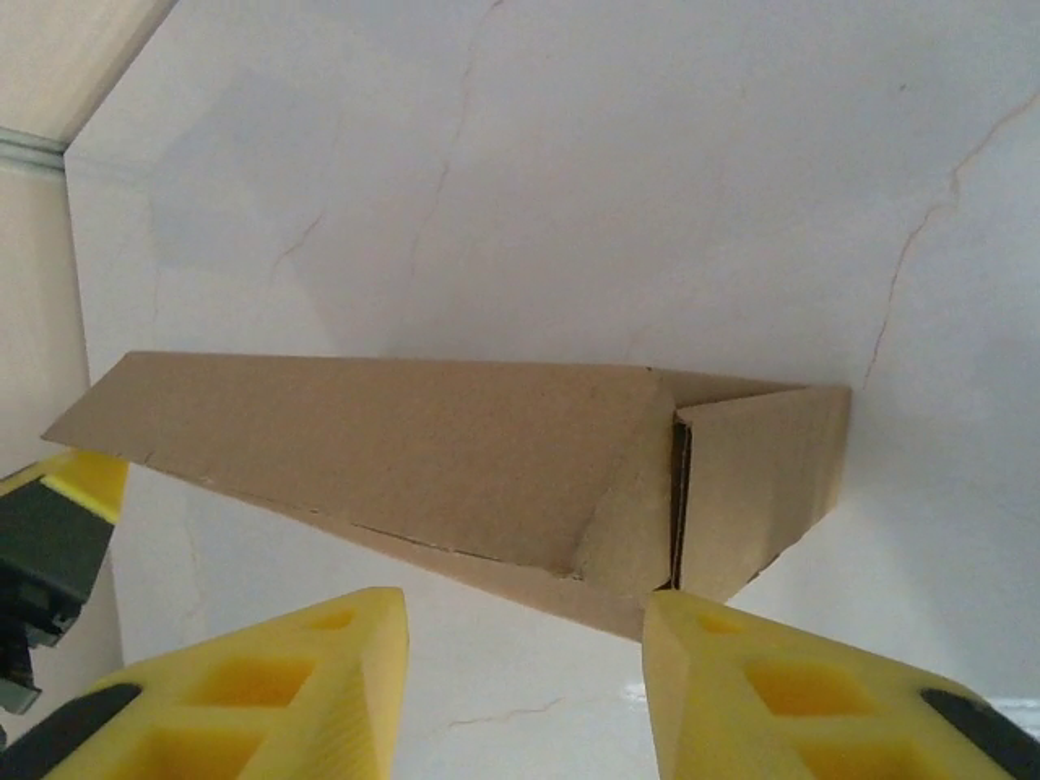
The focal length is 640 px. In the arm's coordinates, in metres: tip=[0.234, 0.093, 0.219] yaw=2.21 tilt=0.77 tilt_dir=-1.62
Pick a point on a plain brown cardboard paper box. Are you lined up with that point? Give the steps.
Plain brown cardboard paper box: pixel (564, 488)
Spot straight below the gripper: (640, 563)
Gap right in the picture ≈ -0.007 m
Gap up in the picture ≈ 0.016 m
Picture right, in the arm's axes = (cos(yaw), sin(yaw)) = (cos(2.21), sin(2.21)) = (-0.597, 0.803)
Picture up, in the arm's axes = (-sin(yaw), cos(yaw)) = (-0.803, -0.597)
Move = gap right * picture right + gap up * picture up = -0.007 * (-0.597, 0.803) + 0.016 * (-0.803, -0.597) = (-0.009, -0.015) m
Target = tip + move = (0.234, 0.093) + (-0.009, -0.015) = (0.225, 0.078) m
Distance to move = sqrt((-0.009)^2 + (-0.015)^2) = 0.017 m
Lined up (within 0.02 m)? 0.017 < 0.02, so yes
